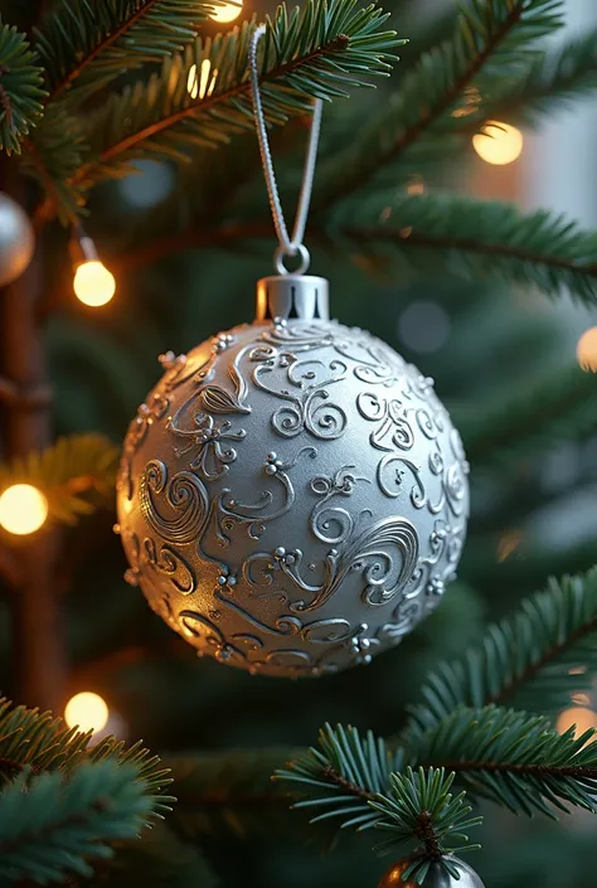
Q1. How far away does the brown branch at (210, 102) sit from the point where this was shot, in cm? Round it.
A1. Approximately 30 centimetres

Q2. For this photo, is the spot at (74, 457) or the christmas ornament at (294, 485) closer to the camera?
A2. The christmas ornament at (294, 485)

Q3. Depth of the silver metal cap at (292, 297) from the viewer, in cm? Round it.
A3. Approximately 31 centimetres

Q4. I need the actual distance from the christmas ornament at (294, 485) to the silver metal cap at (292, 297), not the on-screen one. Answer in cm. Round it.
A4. Approximately 5 centimetres

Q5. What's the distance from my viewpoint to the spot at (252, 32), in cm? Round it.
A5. Approximately 29 centimetres

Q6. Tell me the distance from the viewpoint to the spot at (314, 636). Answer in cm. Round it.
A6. Approximately 29 centimetres

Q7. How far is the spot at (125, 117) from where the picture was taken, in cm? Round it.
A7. Approximately 31 centimetres

